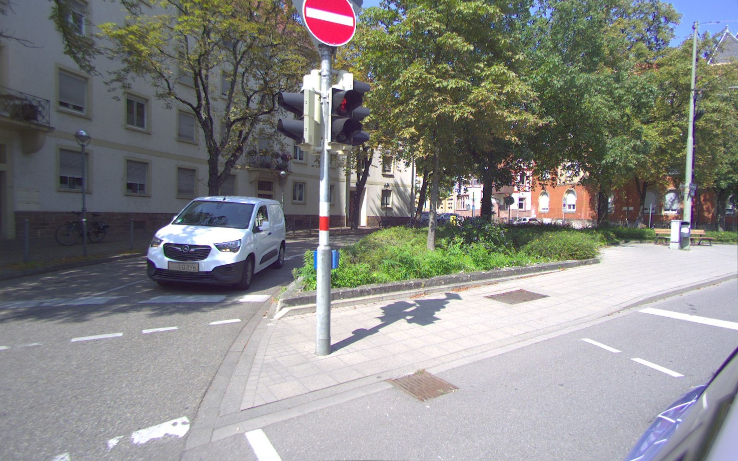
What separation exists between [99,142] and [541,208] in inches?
1874

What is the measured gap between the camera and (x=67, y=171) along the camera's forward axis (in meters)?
15.5

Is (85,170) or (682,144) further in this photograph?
(682,144)

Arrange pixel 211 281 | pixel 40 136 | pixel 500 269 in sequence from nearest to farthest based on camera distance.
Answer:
pixel 211 281
pixel 500 269
pixel 40 136

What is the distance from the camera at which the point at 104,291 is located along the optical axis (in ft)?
21.8

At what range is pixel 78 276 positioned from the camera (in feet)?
26.4

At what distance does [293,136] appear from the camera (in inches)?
158

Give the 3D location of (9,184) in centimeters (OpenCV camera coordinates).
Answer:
(-1239, -139, 1333)

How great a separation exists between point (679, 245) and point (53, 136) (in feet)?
89.0

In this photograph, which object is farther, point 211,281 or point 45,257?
point 45,257

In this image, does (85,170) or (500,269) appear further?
(85,170)

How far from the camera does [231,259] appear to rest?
6.83 meters

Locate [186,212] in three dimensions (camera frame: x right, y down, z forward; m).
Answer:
(-3.71, -0.28, 7.96)

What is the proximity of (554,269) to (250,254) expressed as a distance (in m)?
7.47

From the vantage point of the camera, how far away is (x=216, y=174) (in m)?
18.7

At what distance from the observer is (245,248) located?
23.4ft

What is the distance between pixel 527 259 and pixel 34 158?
17376 mm

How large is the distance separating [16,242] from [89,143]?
544 cm

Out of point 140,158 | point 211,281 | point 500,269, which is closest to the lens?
point 211,281

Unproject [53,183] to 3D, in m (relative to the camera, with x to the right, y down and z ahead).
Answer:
(-12.06, -1.60, 14.81)

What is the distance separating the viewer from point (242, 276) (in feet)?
23.2

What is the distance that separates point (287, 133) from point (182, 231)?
3.95m

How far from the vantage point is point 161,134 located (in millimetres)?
19706
